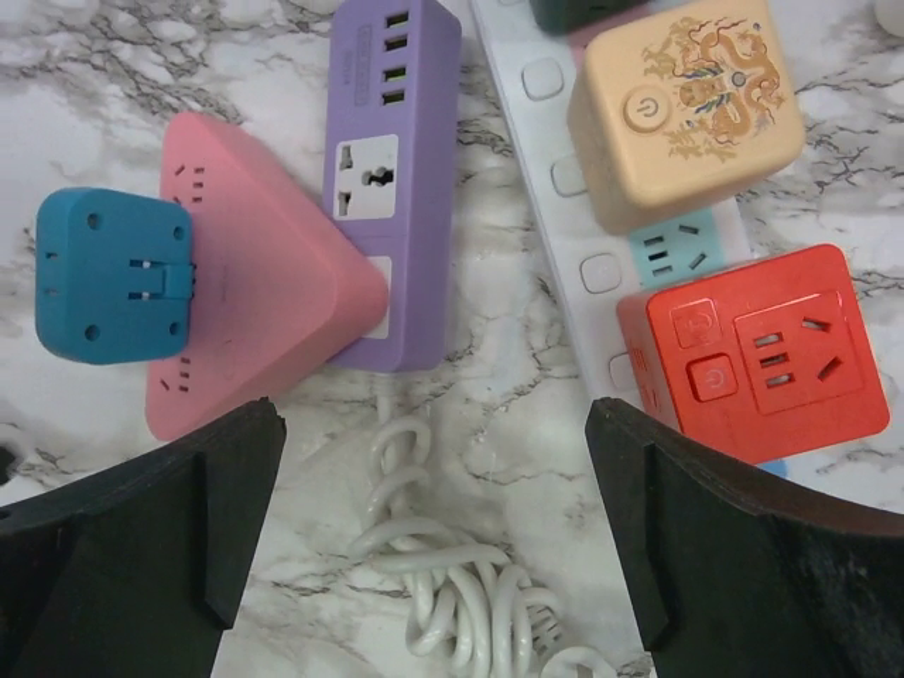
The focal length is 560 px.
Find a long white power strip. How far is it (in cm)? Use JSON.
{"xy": [534, 64], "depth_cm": 22.6}
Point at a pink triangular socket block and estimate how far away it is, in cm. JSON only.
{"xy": [287, 293], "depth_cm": 21.2}
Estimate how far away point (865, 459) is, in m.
0.244
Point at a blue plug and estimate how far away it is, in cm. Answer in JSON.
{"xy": [115, 271], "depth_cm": 20.5}
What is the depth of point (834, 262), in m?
0.160
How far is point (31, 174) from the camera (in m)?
0.293
